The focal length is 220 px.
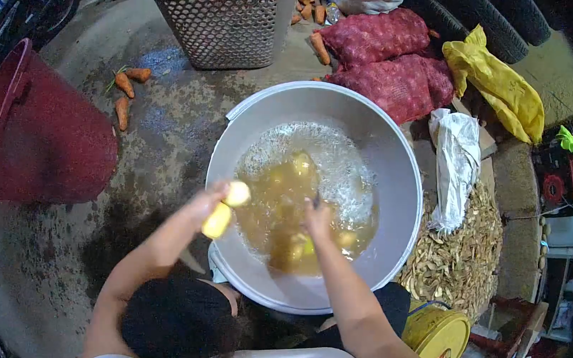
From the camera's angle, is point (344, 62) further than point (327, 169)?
Yes

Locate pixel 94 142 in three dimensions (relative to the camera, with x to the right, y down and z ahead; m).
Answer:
(-0.765, -0.167, 0.620)

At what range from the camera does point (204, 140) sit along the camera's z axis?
26.53 inches

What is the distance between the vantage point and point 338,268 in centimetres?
39.0

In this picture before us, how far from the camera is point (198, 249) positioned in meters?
0.604

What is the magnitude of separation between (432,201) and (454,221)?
137 millimetres

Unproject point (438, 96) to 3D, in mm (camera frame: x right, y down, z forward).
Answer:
(622, -341, 685)

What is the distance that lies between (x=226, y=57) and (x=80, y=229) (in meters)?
0.854

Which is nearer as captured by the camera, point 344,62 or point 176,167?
point 176,167

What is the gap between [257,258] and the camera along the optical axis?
1.863ft

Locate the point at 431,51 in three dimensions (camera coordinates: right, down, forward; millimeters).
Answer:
(702, -615, 735)

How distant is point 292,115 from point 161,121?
45.5 centimetres

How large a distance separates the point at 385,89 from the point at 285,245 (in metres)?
0.596

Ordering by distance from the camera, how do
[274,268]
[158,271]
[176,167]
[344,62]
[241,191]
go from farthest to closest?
[344,62]
[176,167]
[274,268]
[241,191]
[158,271]

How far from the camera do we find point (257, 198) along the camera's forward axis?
606 mm

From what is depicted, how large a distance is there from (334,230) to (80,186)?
97.0cm

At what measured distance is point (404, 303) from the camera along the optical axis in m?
0.456

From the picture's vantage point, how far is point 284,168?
63.1 centimetres

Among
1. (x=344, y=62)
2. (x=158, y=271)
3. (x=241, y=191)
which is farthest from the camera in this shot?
(x=344, y=62)

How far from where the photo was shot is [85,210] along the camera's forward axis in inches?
22.35

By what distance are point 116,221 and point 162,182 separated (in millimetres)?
235

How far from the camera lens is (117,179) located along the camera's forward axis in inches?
24.15
